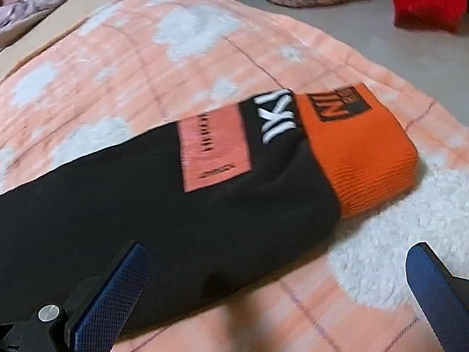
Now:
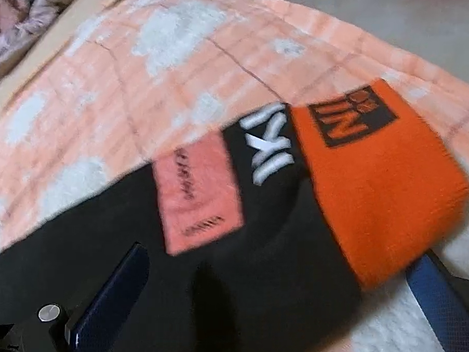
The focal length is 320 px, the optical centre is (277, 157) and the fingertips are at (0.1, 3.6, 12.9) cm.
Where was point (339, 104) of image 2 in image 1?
[329, 96]
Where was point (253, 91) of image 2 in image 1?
[263, 81]
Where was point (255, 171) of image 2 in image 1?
[264, 134]
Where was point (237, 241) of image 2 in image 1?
[244, 182]
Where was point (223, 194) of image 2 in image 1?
[236, 148]
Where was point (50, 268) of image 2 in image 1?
[62, 205]
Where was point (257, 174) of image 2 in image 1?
[265, 136]
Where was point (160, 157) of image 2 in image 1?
[184, 119]
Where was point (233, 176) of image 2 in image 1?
[246, 136]
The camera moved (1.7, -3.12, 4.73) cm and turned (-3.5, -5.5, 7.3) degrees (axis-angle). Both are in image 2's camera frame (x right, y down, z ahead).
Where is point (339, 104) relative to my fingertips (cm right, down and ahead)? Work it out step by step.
In image 1: (329, 96)
Lens distortion: small
With the camera's turn undone = (329, 96) rotated by (3.5, 5.5, -7.3) degrees = (352, 66)
Parallax in y = 66 - 104 = -38 px
Pixels from centre = 66 - 157 = -91 px
Depth = (focal length * move down - pixels from centre * move ahead) / parallax = (320 * (-3.12) - (-91) * 4.73) / (-38) = (-998.4 - (-430.43)) / (-38) = -567.97 / (-38) = 14.9 cm
Right of the camera = (x - centre x) * depth / focal length = (339 - 277) * 14.9 / 320 = 2.9 cm
Down from the camera = (y - centre y) * depth / focal length = (104 - 157) * 14.9 / 320 = -2.5 cm
Offset = (right, down, depth) - fingertips = (2.9, -2.5, 14.9) - (0.1, 3.6, 12.9) = (2.8, -6.1, 2.0) cm
If I closed now, would that point be between the fingertips? no
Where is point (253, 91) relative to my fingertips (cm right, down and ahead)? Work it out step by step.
In image 1: (263, 81)
Lens distortion: small
With the camera's turn undone = (263, 81) rotated by (3.5, 5.5, -7.3) degrees = (283, 61)
Parallax in x = 283 - 253 = 30 px
Pixels from centre = 283 - 277 = 6 px
Depth = (focal length * move right - pixels from centre * move ahead) / parallax = (320 * 1.7 - 6 * 4.73) / 30 = (544 - 28.38) / 30 = 515.62 / 30 = 17.2 cm
Right of the camera = (x - centre x) * depth / focal length = (253 - 277) * 17.2 / 320 = -1.3 cm
Down from the camera = (y - centre y) * depth / focal length = (91 - 157) * 17.2 / 320 = -3.5 cm
Offset = (right, down, depth) - fingertips = (-1.3, -3.5, 17.2) - (0.1, 3.6, 12.9) = (-1.4, -7.1, 4.3) cm
If I closed now, would that point be between the fingertips? no
